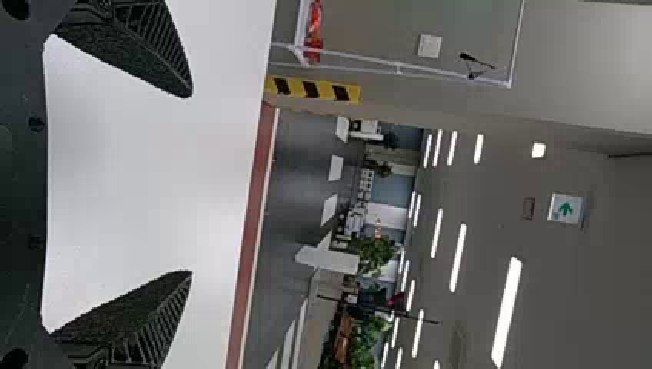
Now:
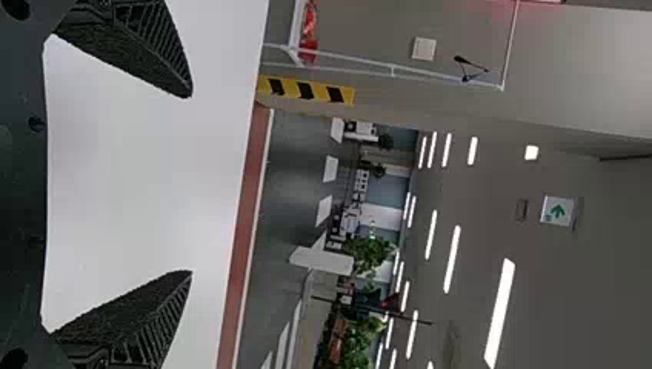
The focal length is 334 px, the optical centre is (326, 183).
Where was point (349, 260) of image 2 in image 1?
[355, 259]
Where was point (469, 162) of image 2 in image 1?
[475, 160]
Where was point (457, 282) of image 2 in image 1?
[463, 280]
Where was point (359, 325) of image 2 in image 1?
[364, 324]
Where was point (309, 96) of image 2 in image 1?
[315, 95]
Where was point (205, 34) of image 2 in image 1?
[215, 33]
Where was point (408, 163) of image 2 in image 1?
[413, 162]
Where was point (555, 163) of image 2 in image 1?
[563, 161]
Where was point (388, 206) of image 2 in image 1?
[393, 205]
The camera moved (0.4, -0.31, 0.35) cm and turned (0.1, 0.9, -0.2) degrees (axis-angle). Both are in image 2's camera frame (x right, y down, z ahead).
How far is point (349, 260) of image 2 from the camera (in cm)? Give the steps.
Match in image 1: (355, 259)
Lens distortion: small
With the camera's turn undone = (355, 259) rotated by (-0.1, -0.9, 0.2) degrees = (349, 260)
Disparity in x = 349 - 349 = 0 px, too small to triangulate
Depth: about 492.2 cm
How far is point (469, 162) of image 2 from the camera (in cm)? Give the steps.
Match in image 1: (475, 160)
Lens distortion: small
With the camera's turn undone = (475, 160) rotated by (-0.1, -0.9, 0.2) degrees = (469, 161)
Disparity in y = 161 - 162 = -1 px, too small to triangulate
Depth: about 610.3 cm
